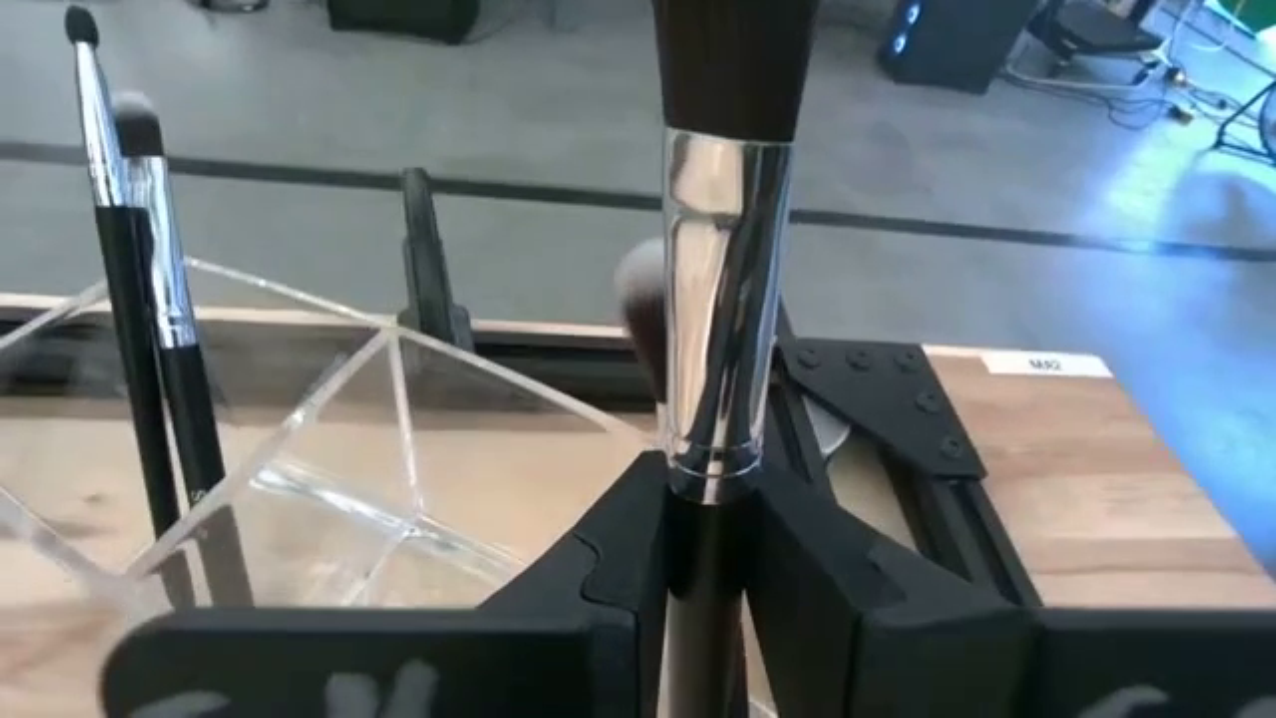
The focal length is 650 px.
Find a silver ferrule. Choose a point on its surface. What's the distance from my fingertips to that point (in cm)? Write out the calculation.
Where the fingertips would meet: pixel (702, 472), depth ≈ 10.9 cm
Silver ferrule: pixel (724, 172), depth ≈ 6.7 cm
Ahead = object depth - fingertip depth = 6.7 - 10.9 = -4.2 cm
Right of the fingertips ≈ -0.2 cm
Down from the fingertips ≈ -3.8 cm
Total distance = sqrt(ahead^2 + right^2 + down^2) = sqrt((-4.2)^2 + (-0.2)^2 + (-3.8)^2) = 5.7 cm
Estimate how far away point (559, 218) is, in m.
1.72
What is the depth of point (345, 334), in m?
0.21
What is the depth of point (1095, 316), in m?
1.84
